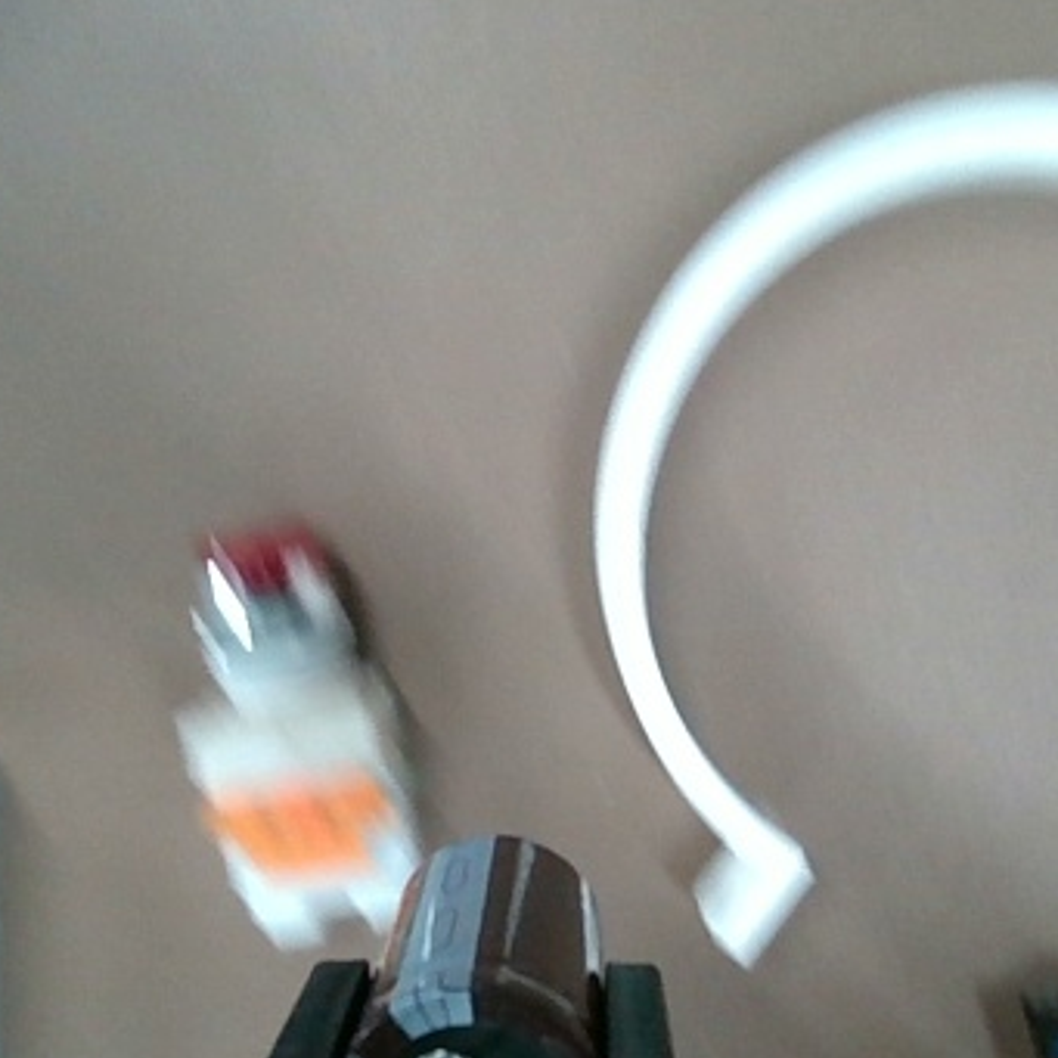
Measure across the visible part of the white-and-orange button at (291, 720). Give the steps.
Real size ≈ 7.8 cm
Edge pixels: (242, 539), (345, 916)
Apparent size = √((345 − 242)² + (916 − 539)²) = 391 px
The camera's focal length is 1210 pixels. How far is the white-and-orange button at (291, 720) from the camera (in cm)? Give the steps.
Distance from the camera = focal length × real size / apparent size = 1210 × 7.8 / 391 = 24.1 cm
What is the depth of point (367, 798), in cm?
23.3
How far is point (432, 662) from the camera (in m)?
0.258
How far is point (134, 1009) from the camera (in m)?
0.272
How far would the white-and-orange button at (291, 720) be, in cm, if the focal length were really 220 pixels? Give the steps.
Distance from the camera = focal length × real size / apparent size = 220 × 7.8 / 391 = 4.4 cm
